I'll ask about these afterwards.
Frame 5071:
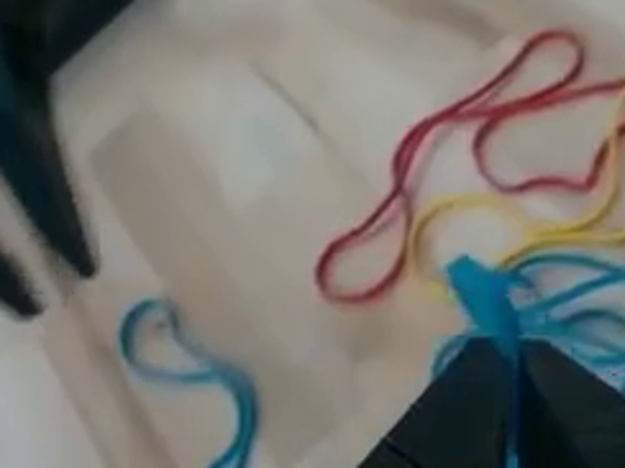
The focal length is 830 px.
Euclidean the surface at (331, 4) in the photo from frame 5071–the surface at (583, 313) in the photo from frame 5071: 20.7 centimetres.
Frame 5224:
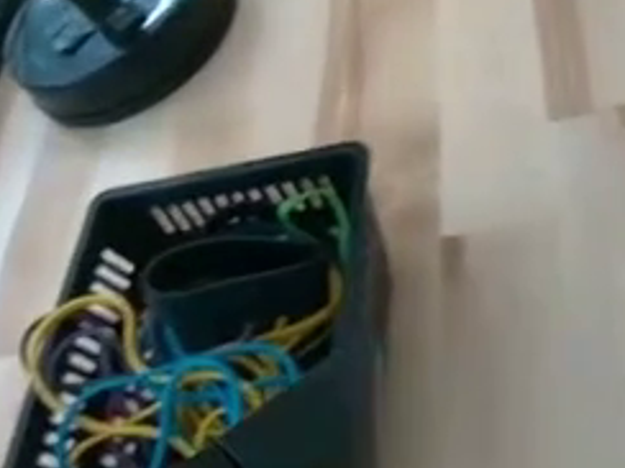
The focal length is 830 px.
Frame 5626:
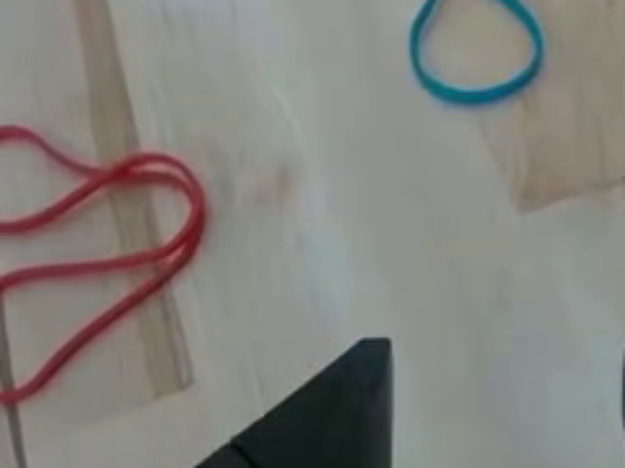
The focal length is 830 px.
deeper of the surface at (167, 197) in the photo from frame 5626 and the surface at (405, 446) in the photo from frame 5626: The surface at (167, 197) in the photo from frame 5626.
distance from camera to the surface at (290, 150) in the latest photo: 22.3 centimetres.
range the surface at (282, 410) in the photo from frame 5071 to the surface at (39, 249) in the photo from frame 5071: 17.5 centimetres.
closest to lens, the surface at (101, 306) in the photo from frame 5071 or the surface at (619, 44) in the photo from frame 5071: The surface at (619, 44) in the photo from frame 5071.
